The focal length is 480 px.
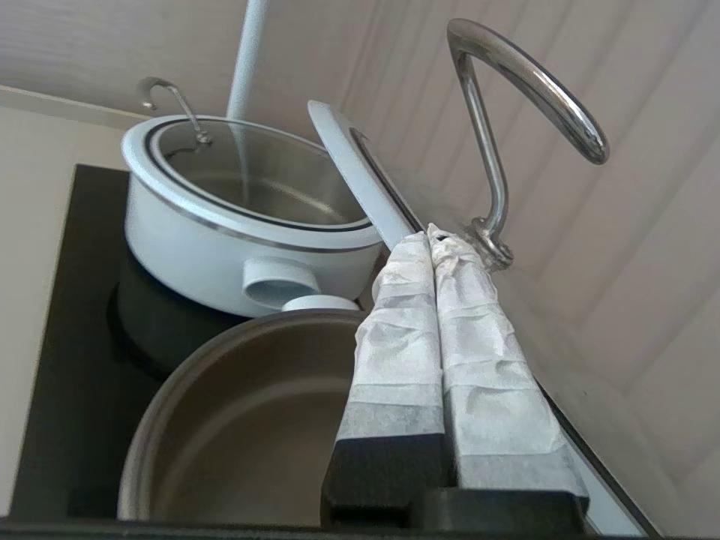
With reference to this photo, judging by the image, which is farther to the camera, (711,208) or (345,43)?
(345,43)

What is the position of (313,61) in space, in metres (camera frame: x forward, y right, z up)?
(0.934, -0.088, 0.398)

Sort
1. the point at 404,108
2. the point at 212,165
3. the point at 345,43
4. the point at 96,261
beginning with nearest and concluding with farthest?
the point at 96,261 → the point at 212,165 → the point at 404,108 → the point at 345,43

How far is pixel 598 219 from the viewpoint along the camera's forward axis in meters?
0.451

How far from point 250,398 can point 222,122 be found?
0.448 m

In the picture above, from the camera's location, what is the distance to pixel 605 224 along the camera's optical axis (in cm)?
44.4

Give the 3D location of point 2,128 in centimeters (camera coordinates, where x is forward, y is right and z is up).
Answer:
(75.1, -52.8, 21.0)

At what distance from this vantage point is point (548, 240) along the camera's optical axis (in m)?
0.505

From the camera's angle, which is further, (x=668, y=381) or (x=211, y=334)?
(x=211, y=334)

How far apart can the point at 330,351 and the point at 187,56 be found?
0.703 meters

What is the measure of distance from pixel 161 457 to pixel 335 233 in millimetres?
294

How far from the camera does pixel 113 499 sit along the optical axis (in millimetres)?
350

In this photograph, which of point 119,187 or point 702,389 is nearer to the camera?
point 702,389

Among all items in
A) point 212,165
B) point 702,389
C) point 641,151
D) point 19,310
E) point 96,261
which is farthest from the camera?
point 212,165

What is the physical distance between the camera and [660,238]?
395mm

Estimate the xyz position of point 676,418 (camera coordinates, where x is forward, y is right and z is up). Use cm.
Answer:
(37.1, 25.5, -12.0)

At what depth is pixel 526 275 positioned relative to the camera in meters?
0.531

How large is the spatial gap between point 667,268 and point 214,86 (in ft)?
2.692

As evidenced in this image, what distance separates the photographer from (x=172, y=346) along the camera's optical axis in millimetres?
487

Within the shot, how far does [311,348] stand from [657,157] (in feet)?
1.117

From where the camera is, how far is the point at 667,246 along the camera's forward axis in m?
0.389

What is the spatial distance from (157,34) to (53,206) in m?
0.393

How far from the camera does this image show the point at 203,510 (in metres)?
0.344
